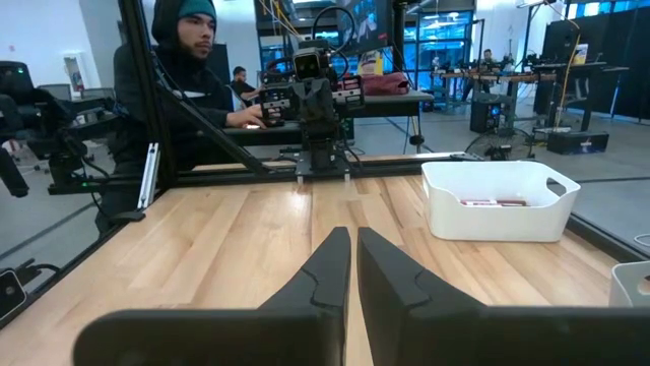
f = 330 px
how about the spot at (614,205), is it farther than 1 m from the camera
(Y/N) Y.
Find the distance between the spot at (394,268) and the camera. 0.08 m.
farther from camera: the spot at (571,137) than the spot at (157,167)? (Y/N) Y.
